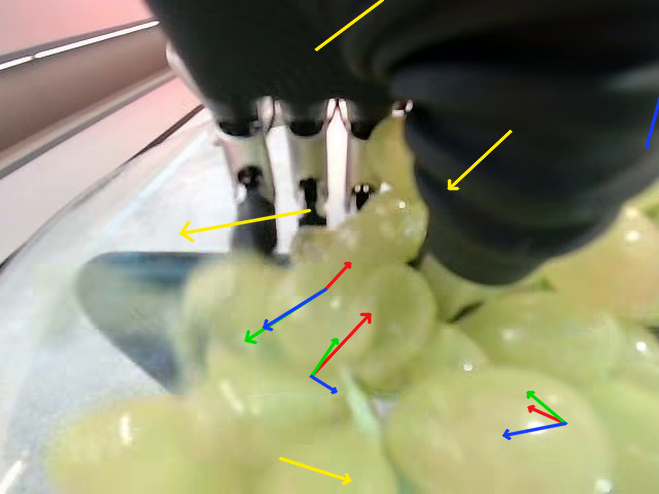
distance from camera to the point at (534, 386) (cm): 6
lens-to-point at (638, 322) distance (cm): 9
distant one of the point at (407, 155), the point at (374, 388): point at (407, 155)
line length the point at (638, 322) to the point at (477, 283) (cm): 5
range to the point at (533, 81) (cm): 5
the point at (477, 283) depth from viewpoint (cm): 7
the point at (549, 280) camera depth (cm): 8
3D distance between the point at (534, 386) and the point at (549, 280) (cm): 3
